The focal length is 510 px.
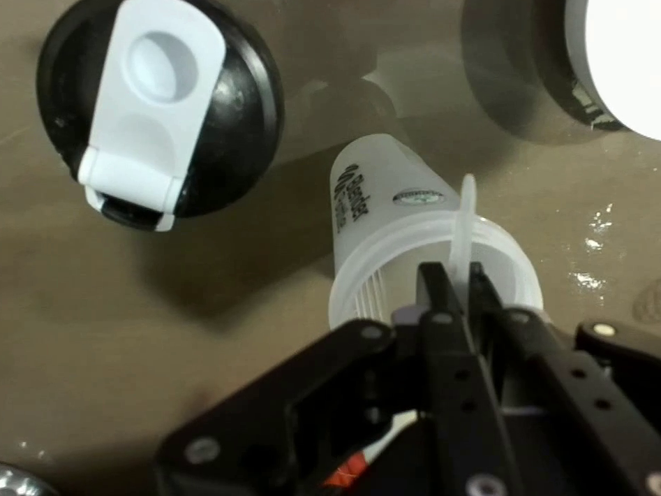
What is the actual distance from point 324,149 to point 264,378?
0.278 m

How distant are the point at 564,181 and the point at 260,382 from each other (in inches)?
14.07

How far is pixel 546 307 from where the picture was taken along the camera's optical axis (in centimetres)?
44.7

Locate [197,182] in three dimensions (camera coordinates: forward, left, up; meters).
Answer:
(0.211, 0.053, 0.026)

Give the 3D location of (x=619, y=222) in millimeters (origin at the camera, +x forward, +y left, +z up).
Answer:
(412, -240, 21)

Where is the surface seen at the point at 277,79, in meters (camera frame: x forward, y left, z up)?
(0.216, 0.022, 0.070)

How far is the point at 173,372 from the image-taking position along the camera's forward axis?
45.1 cm

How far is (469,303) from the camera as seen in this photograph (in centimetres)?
14.9

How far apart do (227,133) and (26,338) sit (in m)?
0.321

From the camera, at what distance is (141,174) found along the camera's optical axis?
194mm

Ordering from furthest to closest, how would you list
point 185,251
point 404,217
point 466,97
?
point 185,251 > point 466,97 > point 404,217

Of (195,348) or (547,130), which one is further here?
(195,348)

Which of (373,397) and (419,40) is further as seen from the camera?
(419,40)

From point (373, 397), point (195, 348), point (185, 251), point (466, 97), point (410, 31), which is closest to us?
point (373, 397)

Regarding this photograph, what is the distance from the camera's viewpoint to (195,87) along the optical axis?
7.11 inches

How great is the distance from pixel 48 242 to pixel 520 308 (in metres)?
0.362

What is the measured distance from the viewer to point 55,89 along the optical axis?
19.9 centimetres

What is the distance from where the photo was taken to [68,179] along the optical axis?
0.366 m

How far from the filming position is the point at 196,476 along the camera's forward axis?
0.081m

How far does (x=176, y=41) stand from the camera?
0.569 ft

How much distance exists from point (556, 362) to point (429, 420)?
0.030 metres

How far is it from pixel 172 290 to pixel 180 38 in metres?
0.271

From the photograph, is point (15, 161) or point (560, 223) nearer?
point (15, 161)
